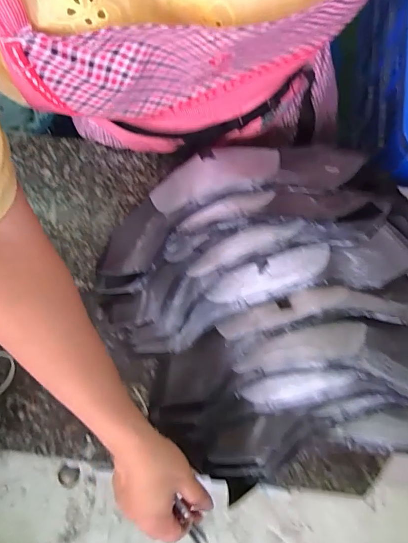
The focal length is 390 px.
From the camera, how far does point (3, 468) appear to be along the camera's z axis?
1.483ft

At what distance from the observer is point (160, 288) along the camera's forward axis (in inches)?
17.14

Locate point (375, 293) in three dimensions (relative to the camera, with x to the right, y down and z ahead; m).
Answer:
(0.186, 0.024, 0.401)

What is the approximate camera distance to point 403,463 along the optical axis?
0.407m

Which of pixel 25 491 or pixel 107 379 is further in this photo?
pixel 25 491

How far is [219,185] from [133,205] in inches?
5.65

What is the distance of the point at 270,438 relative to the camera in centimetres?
36.5

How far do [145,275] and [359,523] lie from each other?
35.7 cm

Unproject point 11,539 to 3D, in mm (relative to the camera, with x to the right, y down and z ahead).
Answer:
(-207, 295, 439)

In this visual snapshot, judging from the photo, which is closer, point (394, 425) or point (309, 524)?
point (394, 425)

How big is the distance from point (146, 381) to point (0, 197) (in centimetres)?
25.6

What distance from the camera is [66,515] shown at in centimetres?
43.8

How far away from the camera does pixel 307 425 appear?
0.360 metres

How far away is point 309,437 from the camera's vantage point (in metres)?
0.354

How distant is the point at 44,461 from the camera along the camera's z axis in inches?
17.69

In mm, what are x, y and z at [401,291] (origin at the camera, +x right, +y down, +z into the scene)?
(213, 22, 395)

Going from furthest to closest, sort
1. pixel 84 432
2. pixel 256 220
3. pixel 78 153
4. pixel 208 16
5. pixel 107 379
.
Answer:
pixel 78 153, pixel 84 432, pixel 256 220, pixel 107 379, pixel 208 16

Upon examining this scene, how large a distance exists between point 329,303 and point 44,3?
31.3 centimetres

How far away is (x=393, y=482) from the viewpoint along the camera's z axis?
40.3cm

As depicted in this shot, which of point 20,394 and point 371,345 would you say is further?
point 20,394

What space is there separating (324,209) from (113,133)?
0.857ft

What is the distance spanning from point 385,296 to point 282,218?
139 millimetres

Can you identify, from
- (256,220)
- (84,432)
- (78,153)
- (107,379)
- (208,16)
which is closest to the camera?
(208,16)
